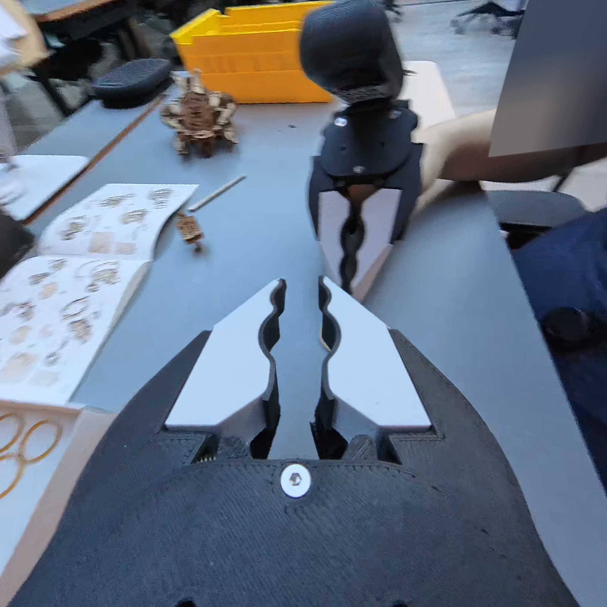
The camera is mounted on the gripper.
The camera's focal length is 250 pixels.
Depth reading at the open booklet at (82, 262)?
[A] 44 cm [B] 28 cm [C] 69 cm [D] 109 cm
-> B
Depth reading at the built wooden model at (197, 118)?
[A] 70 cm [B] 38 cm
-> B
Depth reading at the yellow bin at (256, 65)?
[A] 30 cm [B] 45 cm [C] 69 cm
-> B
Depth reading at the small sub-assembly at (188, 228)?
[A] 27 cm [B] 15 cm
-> A
